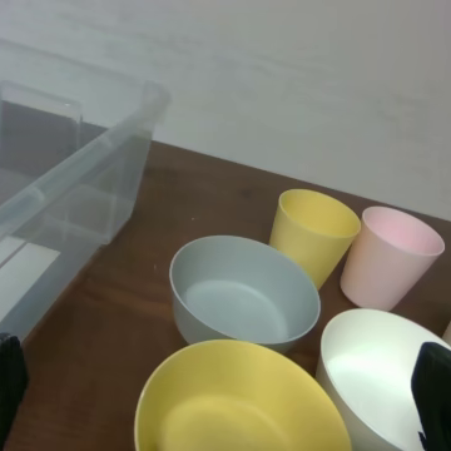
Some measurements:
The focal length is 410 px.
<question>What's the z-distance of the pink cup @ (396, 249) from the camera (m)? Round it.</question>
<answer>The camera is 0.34 metres from the pink cup @ (396, 249).</answer>
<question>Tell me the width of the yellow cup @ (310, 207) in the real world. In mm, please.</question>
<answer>I'd estimate 68 millimetres.</answer>
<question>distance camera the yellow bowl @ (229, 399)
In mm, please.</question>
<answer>Approximately 271 millimetres.</answer>
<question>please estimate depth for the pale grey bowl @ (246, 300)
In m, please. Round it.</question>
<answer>I'd say 0.36 metres.</answer>
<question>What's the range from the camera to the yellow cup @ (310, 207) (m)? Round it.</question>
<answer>Around 0.39 metres.</answer>
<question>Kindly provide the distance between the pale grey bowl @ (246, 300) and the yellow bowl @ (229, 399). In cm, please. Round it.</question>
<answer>Straight line: 11 centimetres.</answer>
